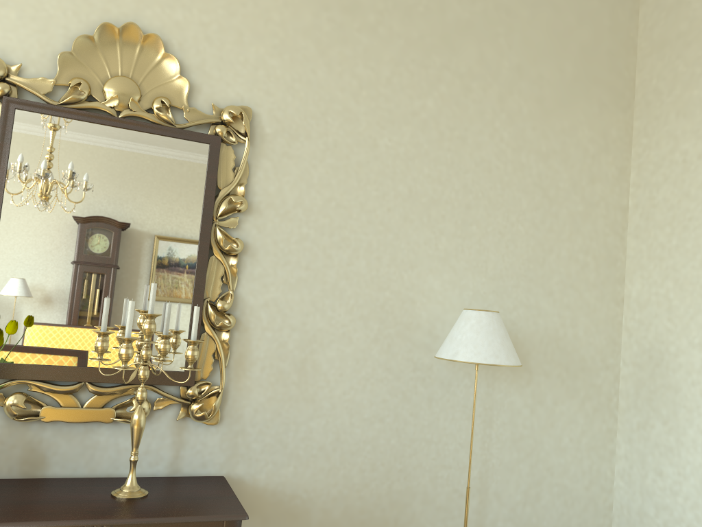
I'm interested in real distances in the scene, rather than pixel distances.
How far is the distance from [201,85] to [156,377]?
124 centimetres

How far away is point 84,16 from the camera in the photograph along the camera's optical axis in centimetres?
245

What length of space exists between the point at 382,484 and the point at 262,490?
0.57 metres

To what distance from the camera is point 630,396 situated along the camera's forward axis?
330 centimetres

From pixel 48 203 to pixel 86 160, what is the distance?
22 centimetres

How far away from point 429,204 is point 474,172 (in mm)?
318

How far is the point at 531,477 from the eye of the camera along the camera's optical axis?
10.3ft

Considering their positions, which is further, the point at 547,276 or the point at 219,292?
the point at 547,276

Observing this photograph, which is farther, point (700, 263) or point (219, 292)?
point (700, 263)

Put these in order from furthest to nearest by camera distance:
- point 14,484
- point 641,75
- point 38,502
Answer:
point 641,75, point 14,484, point 38,502

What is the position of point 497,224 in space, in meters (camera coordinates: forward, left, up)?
(3.13, -0.75, 0.20)

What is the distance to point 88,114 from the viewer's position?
7.81ft

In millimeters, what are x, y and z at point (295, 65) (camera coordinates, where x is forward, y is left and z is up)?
(2765, 251, 899)

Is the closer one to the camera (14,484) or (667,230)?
(14,484)

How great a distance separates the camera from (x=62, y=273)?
2.33 metres

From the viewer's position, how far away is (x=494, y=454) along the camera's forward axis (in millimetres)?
3063

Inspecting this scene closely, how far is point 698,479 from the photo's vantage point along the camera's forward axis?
288cm

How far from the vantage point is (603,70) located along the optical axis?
11.3 feet

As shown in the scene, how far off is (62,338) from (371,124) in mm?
1629

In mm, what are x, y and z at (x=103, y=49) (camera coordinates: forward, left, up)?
(2453, 1000, 865)

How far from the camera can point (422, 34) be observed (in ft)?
9.89

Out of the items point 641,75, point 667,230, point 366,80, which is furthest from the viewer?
point 641,75

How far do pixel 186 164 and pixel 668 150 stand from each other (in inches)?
98.4
